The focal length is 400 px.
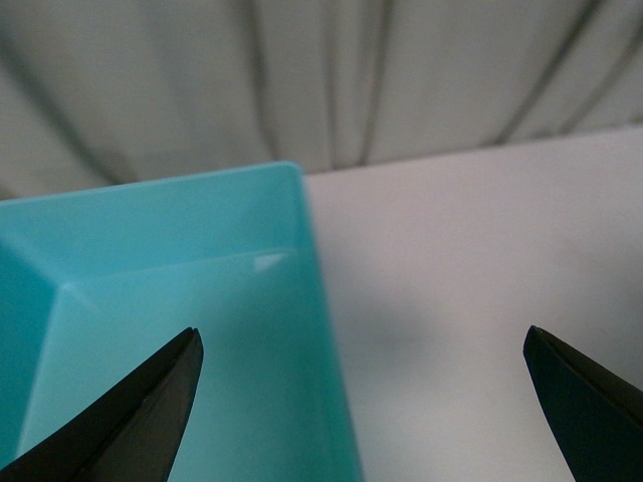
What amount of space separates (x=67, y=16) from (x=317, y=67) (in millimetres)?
170

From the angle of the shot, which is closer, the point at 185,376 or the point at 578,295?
the point at 185,376

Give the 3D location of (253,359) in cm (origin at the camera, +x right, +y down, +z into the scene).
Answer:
(-5.4, 9.1, 32.2)

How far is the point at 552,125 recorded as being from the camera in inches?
17.80

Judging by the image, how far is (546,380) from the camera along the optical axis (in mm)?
93

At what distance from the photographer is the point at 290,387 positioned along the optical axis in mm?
310

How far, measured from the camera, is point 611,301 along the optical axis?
13.98 inches

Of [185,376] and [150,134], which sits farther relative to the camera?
[150,134]

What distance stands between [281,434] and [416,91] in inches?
12.02

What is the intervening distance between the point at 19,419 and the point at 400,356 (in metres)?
0.292

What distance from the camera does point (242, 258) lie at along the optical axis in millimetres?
375

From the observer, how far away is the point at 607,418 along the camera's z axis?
7.5 centimetres

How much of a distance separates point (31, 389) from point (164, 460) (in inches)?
12.07

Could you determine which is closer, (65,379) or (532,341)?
(532,341)

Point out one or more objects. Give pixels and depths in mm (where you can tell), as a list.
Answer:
- bare counter (482, 252): 385 mm
- bin (202, 231)

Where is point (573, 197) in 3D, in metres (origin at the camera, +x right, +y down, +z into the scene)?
(0.268, -0.053, 0.423)

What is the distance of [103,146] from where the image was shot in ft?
1.108

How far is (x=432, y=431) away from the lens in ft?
0.961
